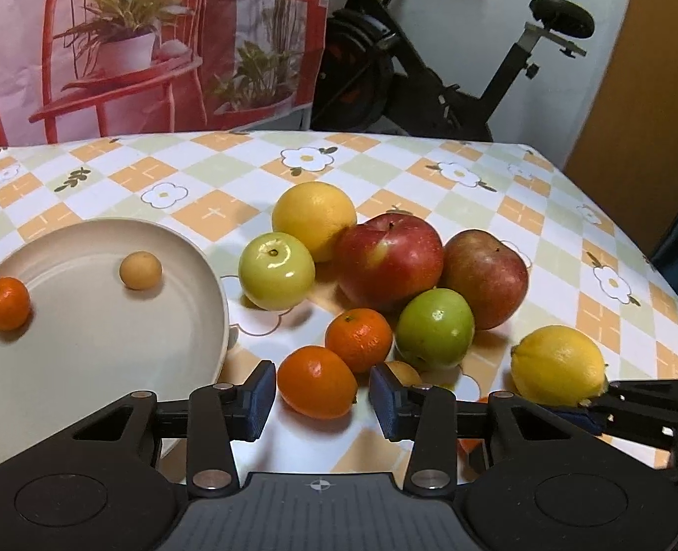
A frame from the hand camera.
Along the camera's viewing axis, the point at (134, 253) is 0.21 m out.
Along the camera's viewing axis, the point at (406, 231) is 0.22 m out.
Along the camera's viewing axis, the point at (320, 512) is 0.05 m out.
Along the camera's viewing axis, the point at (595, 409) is 0.15 m out.
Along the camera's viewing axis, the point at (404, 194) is 0.36 m out.
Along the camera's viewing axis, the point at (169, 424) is 0.09 m out.
